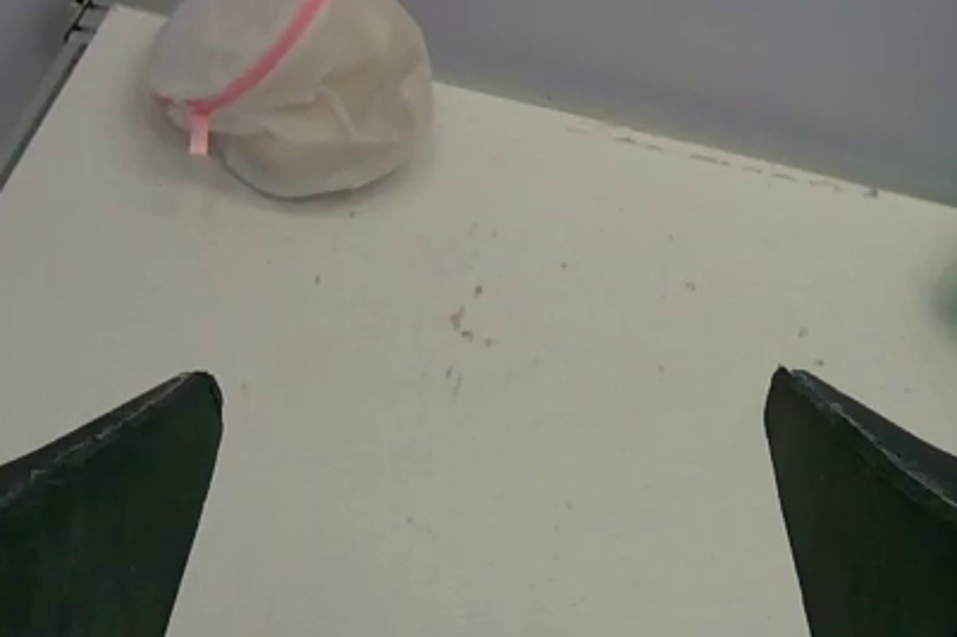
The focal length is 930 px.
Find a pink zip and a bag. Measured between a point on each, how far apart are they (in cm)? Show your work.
Pink zip: at (199, 108), depth: about 57.8 cm
Bag: at (289, 67), depth: about 56.3 cm
Difference across the image: about 6.5 cm
Depth difference = 57.8 - 56.3 = 1.5 cm
Straight-line distance = sqrt(difference across the image^2 + depth difference^2) = sqrt(6.5^2 + 1.5^2) = 6.7 cm
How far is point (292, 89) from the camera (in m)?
0.573
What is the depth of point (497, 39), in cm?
77.2
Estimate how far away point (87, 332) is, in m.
0.532
